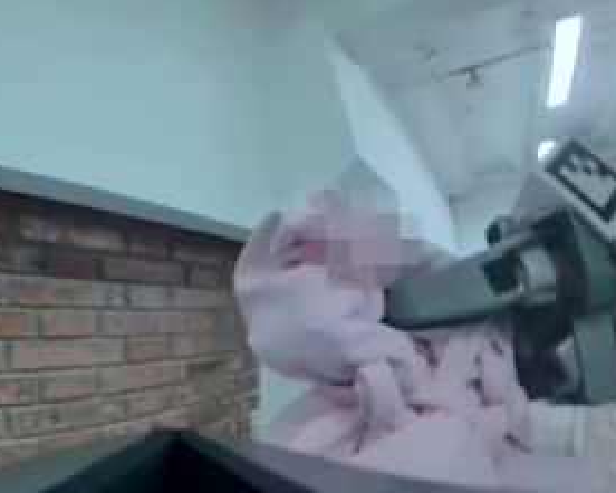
Query: Which has more distance from the camera: the surface at (18, 76) or the surface at (331, 366)?
Result: the surface at (18, 76)
Query: Range to the surface at (159, 297)? Write numbers in words.
Result: seventy centimetres
Query: Give me the range from the camera to the surface at (106, 311). Write numbers in words.
Result: fifty-seven centimetres
